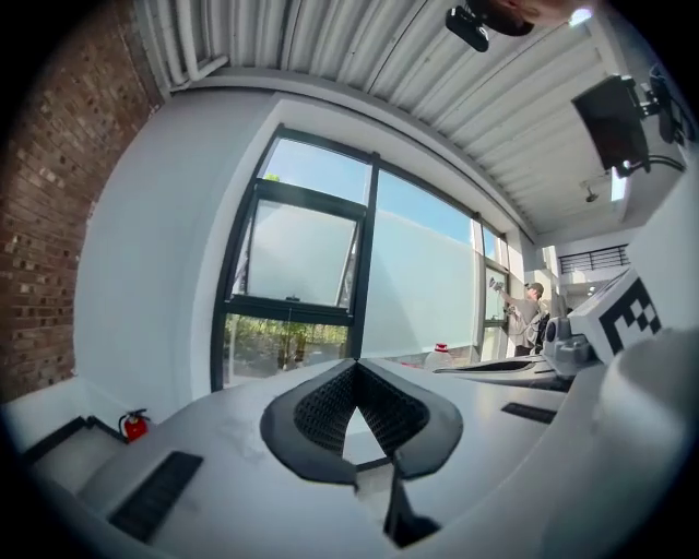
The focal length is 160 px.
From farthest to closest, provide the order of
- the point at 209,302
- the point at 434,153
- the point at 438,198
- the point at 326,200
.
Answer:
the point at 438,198 > the point at 434,153 > the point at 326,200 > the point at 209,302

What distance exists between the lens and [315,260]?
1.38m

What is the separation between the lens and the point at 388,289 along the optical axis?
1.36 m

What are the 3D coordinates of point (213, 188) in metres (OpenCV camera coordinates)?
(-0.762, -0.495, 0.685)

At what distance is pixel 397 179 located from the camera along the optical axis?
5.037ft

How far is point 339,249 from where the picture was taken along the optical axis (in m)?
1.40

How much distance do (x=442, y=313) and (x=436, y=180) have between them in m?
1.47

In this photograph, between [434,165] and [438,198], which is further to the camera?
[438,198]

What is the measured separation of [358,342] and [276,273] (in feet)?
2.82

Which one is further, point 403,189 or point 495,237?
point 495,237

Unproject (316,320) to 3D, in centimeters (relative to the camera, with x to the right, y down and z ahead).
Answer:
(-24.3, 28.7, 108.5)

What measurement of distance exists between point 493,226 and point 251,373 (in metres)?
3.50

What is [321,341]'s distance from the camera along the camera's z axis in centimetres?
121.7

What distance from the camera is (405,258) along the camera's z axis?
145.8 cm

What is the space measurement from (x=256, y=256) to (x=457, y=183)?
218.3cm

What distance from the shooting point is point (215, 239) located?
0.75 metres

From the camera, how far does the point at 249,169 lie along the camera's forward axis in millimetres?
924
